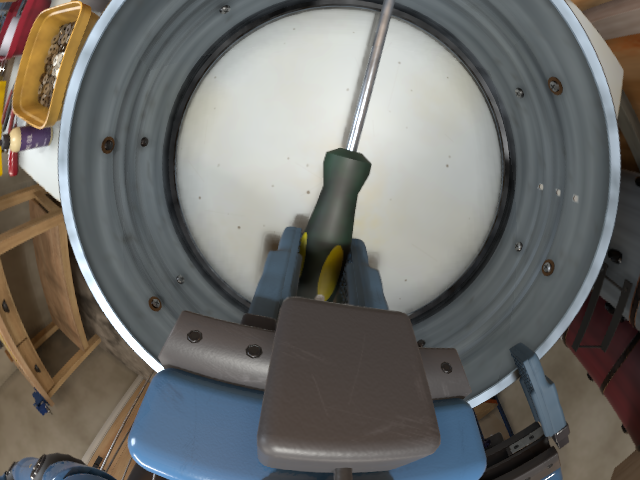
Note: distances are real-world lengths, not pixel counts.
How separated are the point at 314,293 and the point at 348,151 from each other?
80 millimetres

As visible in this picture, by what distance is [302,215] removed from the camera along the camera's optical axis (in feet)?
0.773

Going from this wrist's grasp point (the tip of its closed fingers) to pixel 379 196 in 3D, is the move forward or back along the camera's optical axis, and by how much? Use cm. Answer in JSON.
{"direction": "forward", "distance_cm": 6.5}

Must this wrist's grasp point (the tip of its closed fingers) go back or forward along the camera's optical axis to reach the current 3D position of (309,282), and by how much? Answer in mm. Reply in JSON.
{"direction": "back", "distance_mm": 18}

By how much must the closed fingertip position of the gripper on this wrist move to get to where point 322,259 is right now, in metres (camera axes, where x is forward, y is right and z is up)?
(-0.024, 0.001, -0.003)

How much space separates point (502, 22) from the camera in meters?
0.091

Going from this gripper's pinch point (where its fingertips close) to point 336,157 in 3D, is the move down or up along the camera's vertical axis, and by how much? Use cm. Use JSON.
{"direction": "up", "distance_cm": 4.7}

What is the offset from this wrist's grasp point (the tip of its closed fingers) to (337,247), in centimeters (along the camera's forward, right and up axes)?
(-2.6, 0.8, 0.3)

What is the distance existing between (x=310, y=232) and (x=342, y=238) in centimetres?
1.8

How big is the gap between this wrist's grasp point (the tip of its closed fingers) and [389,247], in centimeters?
10.6

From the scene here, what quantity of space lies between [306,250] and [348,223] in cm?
2.7

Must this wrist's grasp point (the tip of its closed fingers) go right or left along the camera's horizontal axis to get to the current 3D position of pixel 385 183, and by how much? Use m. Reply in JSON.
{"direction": "right", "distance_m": 0.059}

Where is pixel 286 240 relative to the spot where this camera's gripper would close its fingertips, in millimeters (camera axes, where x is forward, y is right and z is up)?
(-25, -19, 7)

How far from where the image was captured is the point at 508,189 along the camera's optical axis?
0.660 ft

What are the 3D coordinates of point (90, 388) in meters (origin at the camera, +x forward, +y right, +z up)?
(1.255, -2.025, -1.310)

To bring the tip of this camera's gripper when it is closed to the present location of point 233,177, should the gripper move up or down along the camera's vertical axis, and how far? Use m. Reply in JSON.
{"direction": "up", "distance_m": 0.067}

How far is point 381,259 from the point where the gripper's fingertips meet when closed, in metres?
0.107

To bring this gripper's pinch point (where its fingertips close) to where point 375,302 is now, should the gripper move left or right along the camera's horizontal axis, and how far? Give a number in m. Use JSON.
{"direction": "right", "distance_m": 0.023}

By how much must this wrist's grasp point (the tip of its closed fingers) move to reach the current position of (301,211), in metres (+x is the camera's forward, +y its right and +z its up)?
(0.076, -0.018, 0.034)

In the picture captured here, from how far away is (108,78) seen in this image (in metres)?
0.100
